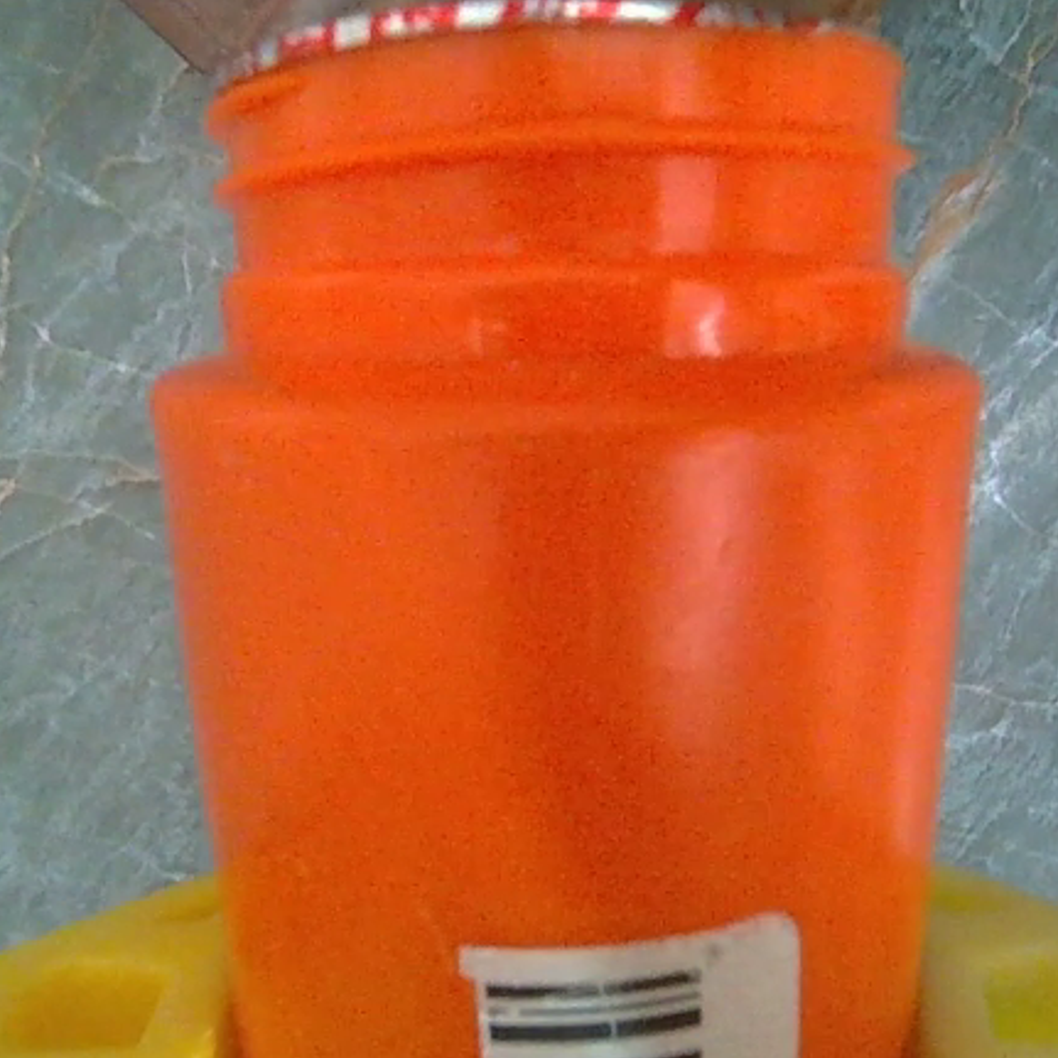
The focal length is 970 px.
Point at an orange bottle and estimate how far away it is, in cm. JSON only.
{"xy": [563, 622], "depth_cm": 4.8}
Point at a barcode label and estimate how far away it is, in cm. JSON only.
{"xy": [624, 1042], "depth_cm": 5.4}
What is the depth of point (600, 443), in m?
0.05
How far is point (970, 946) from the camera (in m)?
0.07
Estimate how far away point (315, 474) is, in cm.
4.9
